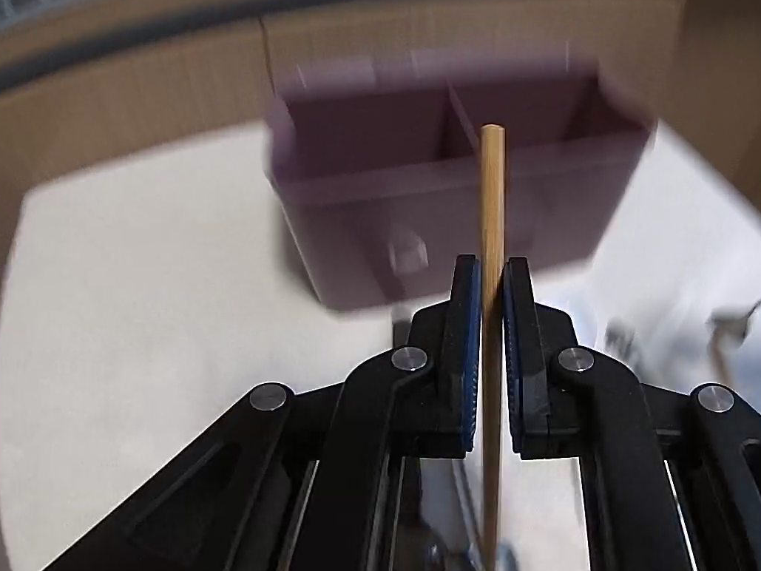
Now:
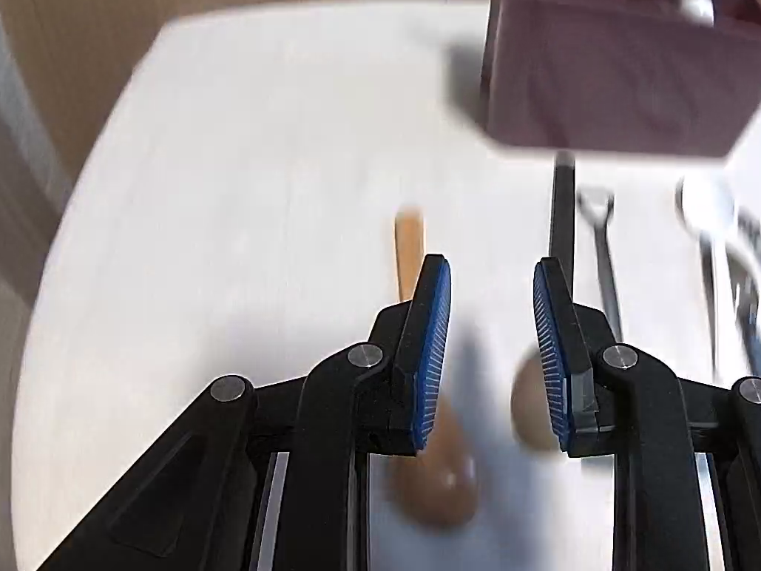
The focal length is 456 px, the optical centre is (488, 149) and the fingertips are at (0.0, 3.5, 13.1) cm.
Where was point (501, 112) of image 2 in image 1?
[322, 283]
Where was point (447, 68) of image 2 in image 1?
[275, 220]
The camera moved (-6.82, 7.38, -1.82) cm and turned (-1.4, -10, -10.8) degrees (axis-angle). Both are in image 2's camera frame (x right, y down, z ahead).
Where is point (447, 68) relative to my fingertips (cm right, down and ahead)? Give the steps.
Same point in image 1: (275, 220)
Lens distortion: noticeable, but triangulation still works here
With the camera's turn undone = (275, 220) rotated by (1.4, 10, 10.8) degrees = (358, 173)
Parallax in y = 173 - 68 = 105 px
Pixels from centre = 173 - 149 = 24 px
Depth = (focal length · move down - pixels from centre · move ahead) / parallax = (456 · 7.38 - 24 · (-1.82)) / 105 = (3365.28 - (-43.68)) / 105 = 3408.96 / 105 = 32.5 cm
Right of the camera = (x - centre x) · depth / focal length = (447 - 488) · 32.5 / 456 = -2.9 cm
Down from the camera = (y - centre y) · depth / focal length = (68 - 149) · 32.5 / 456 = -5.8 cm
From the fingertips = (right, down, depth) - fingertips = (-2.9, -5.8, 32.5) - (0.0, 3.5, 13.1) = (-2.9, -9.3, 19.4) cm
If I closed now, would that point be between the fingertips? no
